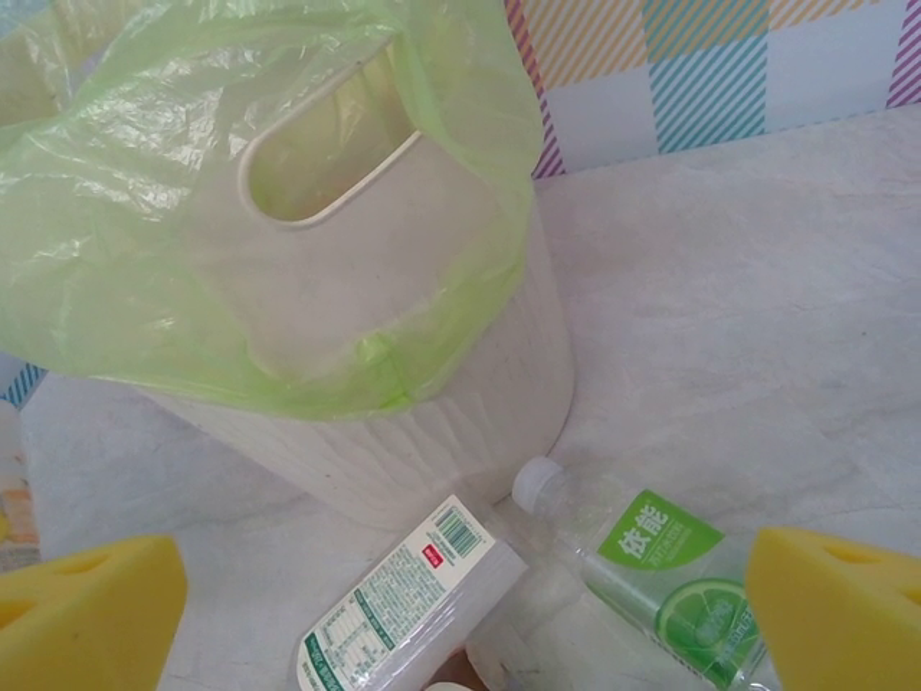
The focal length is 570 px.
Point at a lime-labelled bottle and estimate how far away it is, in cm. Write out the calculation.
Pixel: (654, 562)
Endpoints: (621, 614), (697, 518)
Size in pixels = sqrt((697 - 621)^2 + (614 - 518)^2) = 122 px
Physical size: about 5.6 cm
Depth = focal length * physical size / size in pixels = 570 * 5.6 / 122 = 26.2 cm
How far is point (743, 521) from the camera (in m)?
0.303
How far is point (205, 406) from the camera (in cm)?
23.4
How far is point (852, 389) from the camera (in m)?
0.324
